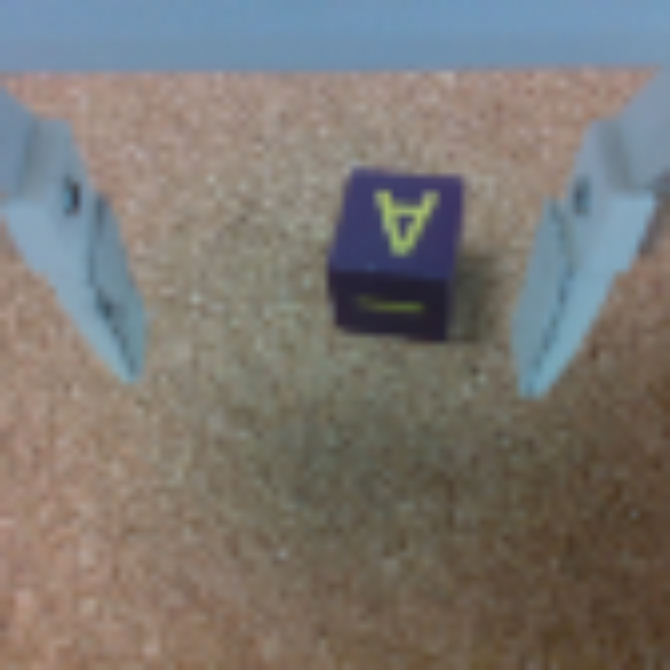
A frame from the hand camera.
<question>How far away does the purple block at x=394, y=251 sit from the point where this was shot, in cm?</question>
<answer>22.5</answer>
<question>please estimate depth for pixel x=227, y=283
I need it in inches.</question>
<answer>10.5</answer>
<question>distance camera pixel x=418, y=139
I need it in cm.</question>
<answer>28.7</answer>
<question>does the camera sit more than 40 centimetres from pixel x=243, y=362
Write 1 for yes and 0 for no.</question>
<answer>0</answer>
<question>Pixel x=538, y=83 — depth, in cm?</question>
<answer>29.4</answer>
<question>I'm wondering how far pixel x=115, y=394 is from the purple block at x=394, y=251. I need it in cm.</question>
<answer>9.5</answer>
